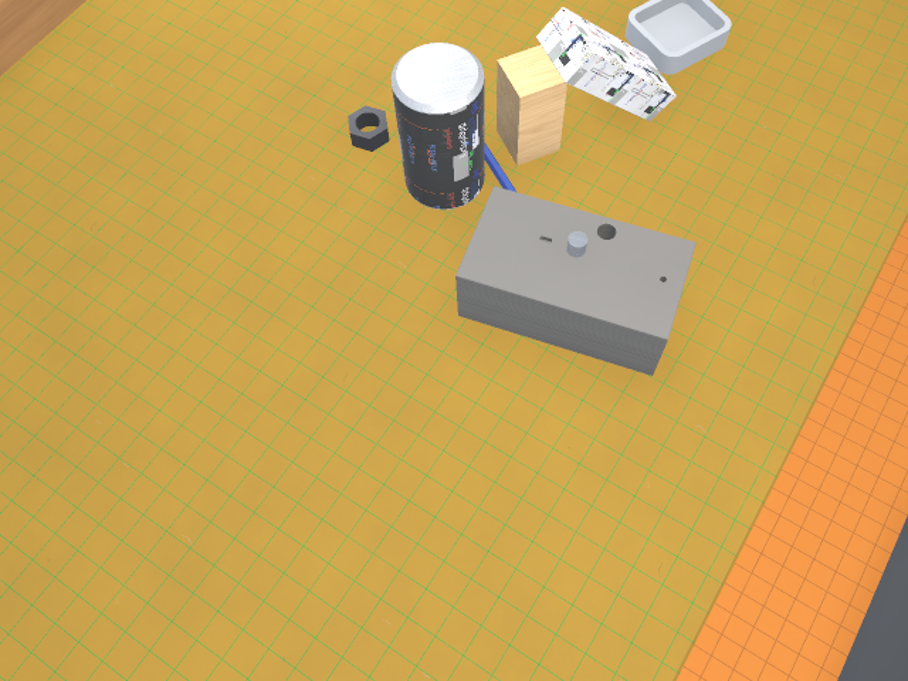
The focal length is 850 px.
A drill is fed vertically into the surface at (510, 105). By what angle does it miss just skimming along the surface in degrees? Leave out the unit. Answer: 0
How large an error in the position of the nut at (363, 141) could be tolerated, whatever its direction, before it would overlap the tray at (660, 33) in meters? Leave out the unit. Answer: 0.23
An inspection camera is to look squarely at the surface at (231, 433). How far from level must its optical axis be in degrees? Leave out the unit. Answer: 90
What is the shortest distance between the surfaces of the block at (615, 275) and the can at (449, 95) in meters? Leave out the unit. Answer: 0.03
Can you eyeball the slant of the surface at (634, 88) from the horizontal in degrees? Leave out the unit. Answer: 90
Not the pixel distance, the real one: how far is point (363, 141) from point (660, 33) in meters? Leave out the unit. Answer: 0.29
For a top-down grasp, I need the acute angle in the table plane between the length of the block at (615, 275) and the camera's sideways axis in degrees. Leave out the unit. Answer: 20
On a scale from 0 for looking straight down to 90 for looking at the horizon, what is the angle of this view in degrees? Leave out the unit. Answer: 27
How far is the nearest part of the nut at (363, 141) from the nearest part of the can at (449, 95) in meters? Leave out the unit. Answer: 0.03
